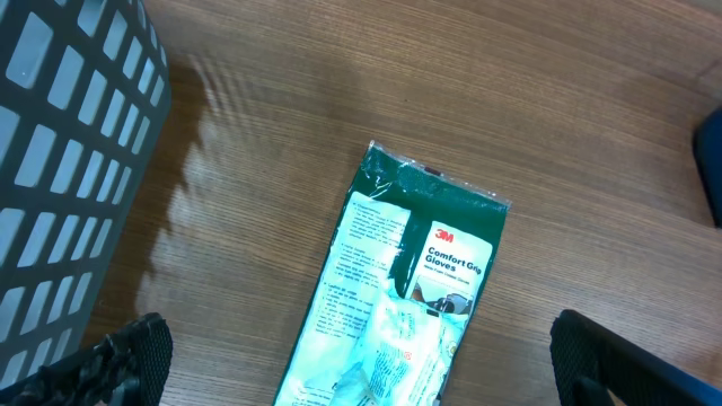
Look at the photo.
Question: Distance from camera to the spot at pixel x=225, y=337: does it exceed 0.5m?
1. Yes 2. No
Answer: 2. No

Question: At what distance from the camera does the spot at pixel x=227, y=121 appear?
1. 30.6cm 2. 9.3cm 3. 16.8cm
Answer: 1. 30.6cm

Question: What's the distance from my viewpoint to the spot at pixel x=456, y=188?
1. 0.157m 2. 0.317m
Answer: 2. 0.317m

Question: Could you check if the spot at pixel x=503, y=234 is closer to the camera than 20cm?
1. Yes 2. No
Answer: 2. No

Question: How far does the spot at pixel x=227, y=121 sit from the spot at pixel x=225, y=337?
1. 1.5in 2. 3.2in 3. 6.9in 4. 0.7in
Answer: 3. 6.9in

